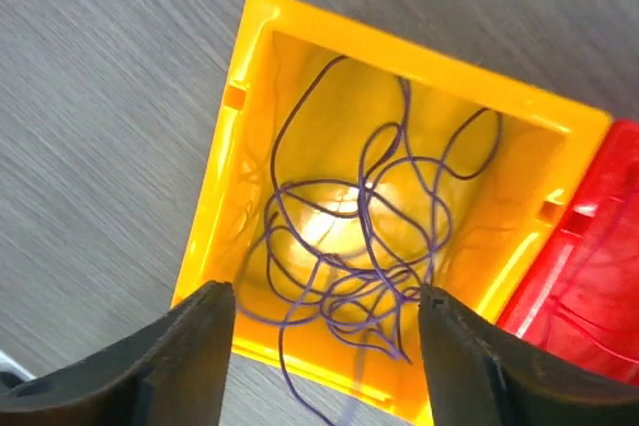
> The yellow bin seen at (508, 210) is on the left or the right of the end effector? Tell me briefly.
Right for the yellow bin seen at (508, 210).
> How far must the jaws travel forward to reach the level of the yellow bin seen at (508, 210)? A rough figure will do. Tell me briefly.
Looks like 4 centimetres.
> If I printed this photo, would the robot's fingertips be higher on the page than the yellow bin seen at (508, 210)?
No.
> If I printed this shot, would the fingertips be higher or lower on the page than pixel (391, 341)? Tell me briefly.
In the shot, the fingertips appear higher than pixel (391, 341).
